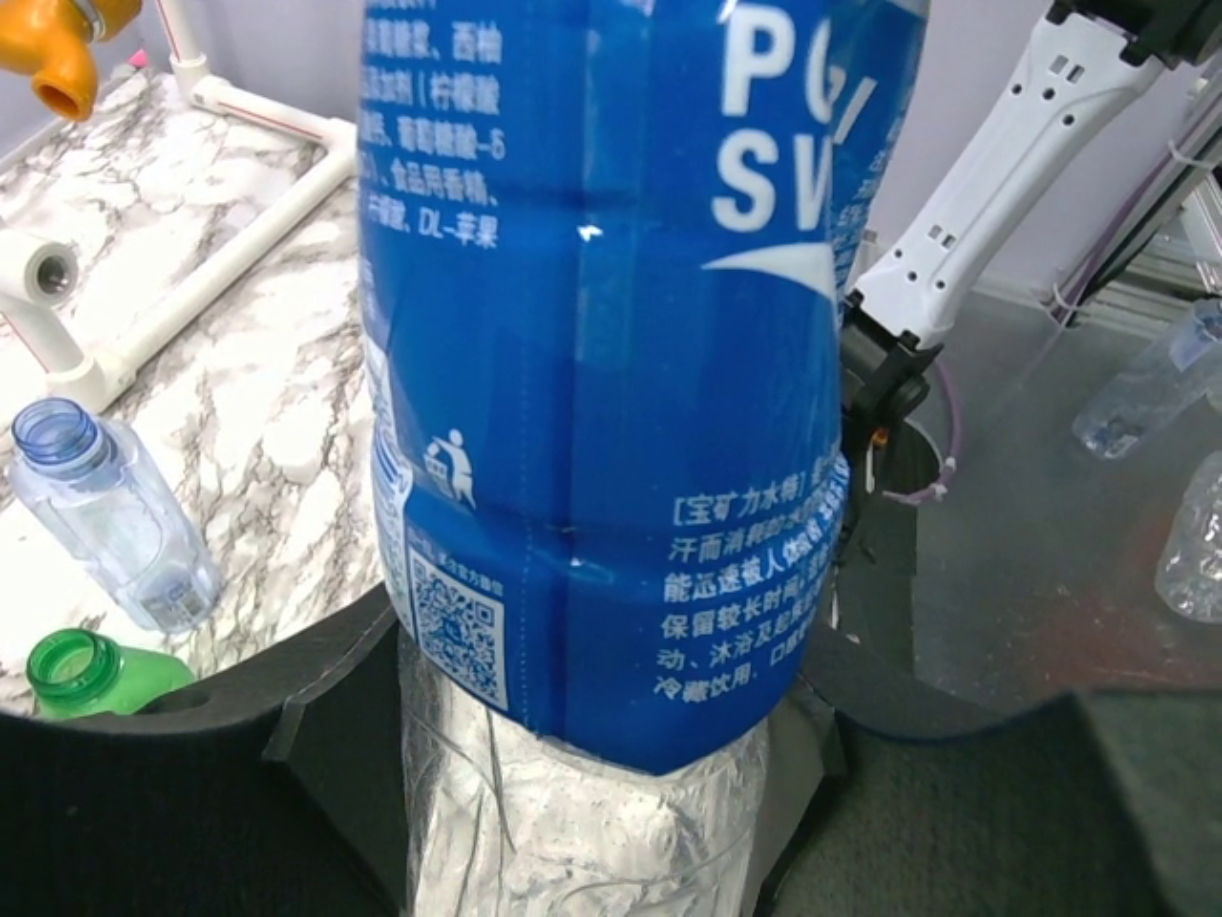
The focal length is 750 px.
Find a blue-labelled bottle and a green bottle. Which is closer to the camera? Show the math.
Blue-labelled bottle: pixel (600, 262), depth ≈ 5.5 cm
Green bottle: pixel (83, 677), depth ≈ 30.2 cm
Compare the depths: 5.5 < 30.2
Closer to the camera: blue-labelled bottle
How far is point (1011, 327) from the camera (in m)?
0.77
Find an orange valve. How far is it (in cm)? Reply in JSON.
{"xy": [44, 33], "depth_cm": 30.0}
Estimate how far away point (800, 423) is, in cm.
6.5
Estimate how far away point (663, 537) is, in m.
0.06
